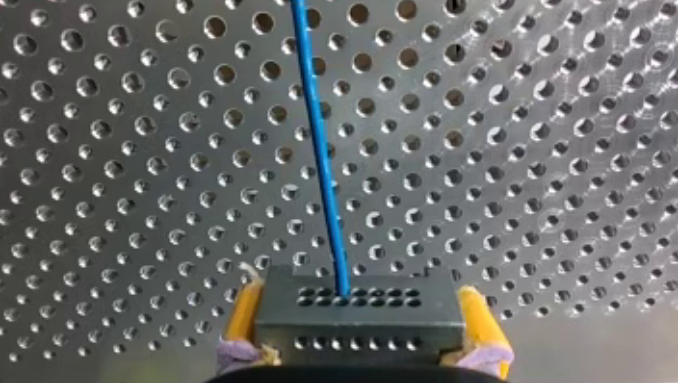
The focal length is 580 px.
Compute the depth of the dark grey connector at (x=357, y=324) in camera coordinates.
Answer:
around 11.3 cm
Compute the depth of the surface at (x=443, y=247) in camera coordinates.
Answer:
around 29.5 cm
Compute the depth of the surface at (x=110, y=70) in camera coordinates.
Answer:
around 25.2 cm
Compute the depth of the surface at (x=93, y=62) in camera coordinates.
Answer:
around 25.1 cm
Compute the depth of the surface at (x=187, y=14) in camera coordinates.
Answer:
around 24.1 cm
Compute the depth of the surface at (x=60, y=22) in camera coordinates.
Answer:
around 24.3 cm
